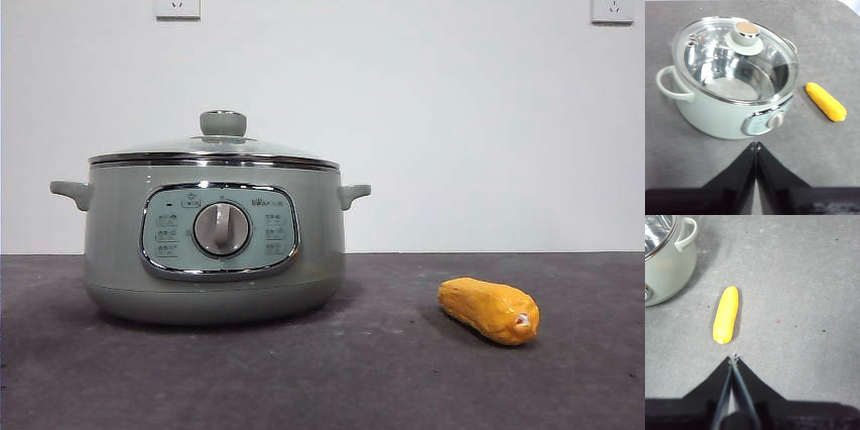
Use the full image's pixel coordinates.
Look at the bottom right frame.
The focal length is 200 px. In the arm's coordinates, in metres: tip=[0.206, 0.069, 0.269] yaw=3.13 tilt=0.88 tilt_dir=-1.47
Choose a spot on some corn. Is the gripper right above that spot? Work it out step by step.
Corn: pixel (725, 315)
Spot straight below the gripper: (752, 405)
Gap right in the image: about -0.046 m
Gap up in the image: about 0.163 m
Image right, in the arm's axes = (cos(yaw), sin(yaw)) = (cos(3.13), sin(3.13)) = (-1.000, 0.012)
Image up, in the arm's axes = (-sin(yaw), cos(yaw)) = (-0.012, -1.000)
Move = gap right * image right + gap up * image up = -0.046 * (-1.000, 0.012) + 0.163 * (-0.012, -1.000) = (0.044, -0.164) m
Target = tip + move = (0.206, 0.069) + (0.044, -0.164) = (0.250, -0.095) m
Length of the move = sqrt(0.044^2 + (-0.164)^2) = 0.170 m
Lined up (within 0.02 m)? 0.170 >= 0.02, so no
